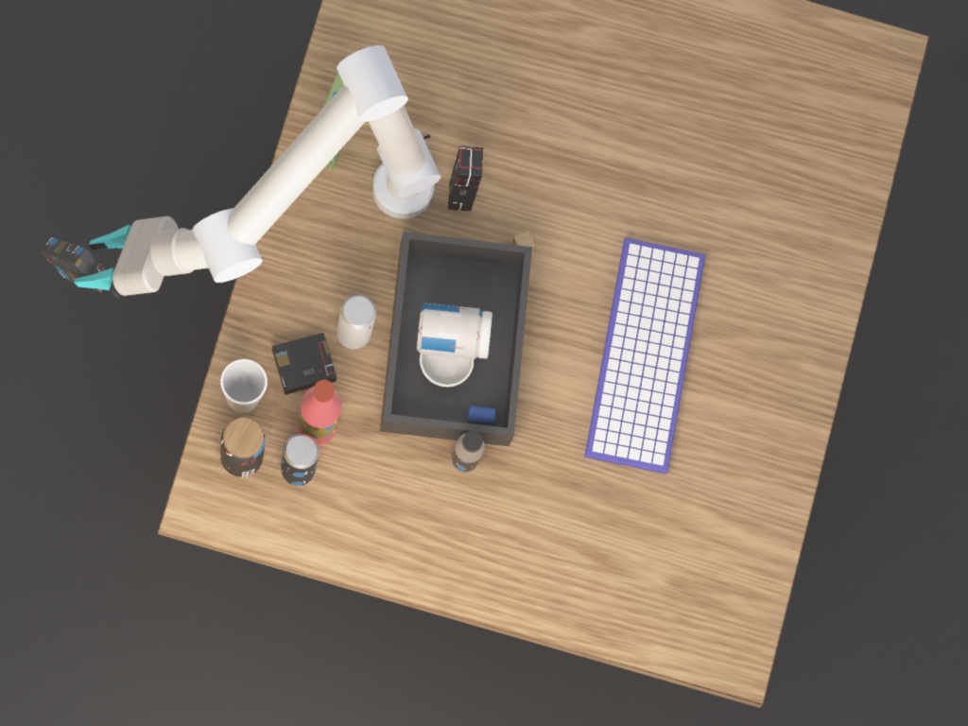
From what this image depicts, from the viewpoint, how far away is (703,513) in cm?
458.4

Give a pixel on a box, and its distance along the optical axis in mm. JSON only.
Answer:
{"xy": [465, 178], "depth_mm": 4505}

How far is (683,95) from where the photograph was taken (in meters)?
4.75

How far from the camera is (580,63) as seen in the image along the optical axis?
186.83 inches

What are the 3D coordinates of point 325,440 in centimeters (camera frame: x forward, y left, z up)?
(453.8, 24.1, -11.9)

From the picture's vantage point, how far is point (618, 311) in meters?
4.64

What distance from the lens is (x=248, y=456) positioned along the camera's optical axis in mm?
4395

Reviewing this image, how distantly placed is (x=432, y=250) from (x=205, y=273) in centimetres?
74.7

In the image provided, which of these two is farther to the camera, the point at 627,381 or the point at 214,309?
the point at 214,309

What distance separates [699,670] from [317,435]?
68.1 centimetres

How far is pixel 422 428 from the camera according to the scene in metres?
4.52

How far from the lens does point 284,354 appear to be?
4554mm

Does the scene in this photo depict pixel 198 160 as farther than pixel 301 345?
Yes

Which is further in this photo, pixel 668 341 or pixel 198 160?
pixel 198 160

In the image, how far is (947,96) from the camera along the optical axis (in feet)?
17.90

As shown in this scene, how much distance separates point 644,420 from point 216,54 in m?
1.22

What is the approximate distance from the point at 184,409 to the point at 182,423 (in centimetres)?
2.5

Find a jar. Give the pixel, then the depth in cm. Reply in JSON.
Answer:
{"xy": [242, 446], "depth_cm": 439.6}

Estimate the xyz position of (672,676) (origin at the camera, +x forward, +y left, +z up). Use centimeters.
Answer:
(451.7, -28.6, -47.5)
